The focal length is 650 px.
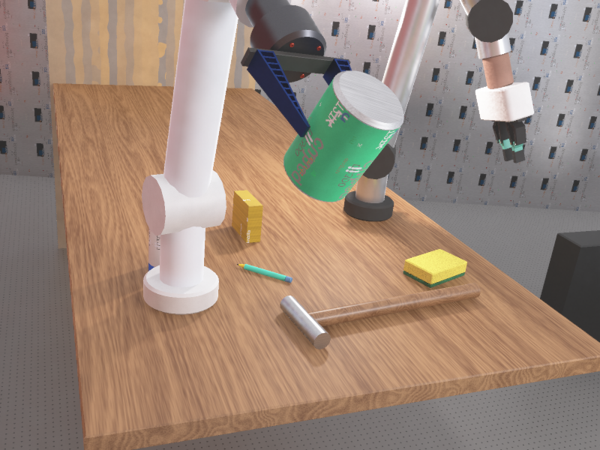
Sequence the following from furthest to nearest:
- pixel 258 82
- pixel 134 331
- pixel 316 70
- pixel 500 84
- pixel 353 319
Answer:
1. pixel 500 84
2. pixel 353 319
3. pixel 134 331
4. pixel 316 70
5. pixel 258 82

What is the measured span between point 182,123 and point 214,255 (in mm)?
361

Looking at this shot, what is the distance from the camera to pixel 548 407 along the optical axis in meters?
1.93

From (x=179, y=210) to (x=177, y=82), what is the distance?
175mm

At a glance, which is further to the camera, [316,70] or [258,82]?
[316,70]

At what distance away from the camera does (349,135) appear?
566 millimetres

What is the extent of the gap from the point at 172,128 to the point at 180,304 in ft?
0.84

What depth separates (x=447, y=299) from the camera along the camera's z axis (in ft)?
3.44

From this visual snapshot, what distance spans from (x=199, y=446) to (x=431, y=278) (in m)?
0.86

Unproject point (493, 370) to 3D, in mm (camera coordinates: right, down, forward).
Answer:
(267, 202, 894)

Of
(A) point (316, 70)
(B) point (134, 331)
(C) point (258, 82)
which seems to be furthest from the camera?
(B) point (134, 331)

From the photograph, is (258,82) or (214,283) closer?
(258,82)

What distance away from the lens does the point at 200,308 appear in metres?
0.96

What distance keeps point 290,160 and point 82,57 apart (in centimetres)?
197.7

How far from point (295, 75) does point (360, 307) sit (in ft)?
1.37

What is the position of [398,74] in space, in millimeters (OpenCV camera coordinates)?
(194, -296, 1272)

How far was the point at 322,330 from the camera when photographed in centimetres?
90.0

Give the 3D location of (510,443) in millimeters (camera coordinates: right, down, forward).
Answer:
(573, 596, 1762)

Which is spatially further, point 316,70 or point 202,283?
point 202,283

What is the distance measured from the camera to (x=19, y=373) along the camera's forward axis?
183.9 centimetres

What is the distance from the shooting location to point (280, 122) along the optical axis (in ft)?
6.97

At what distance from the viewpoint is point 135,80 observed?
8.032 feet

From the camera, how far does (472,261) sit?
123.3 centimetres
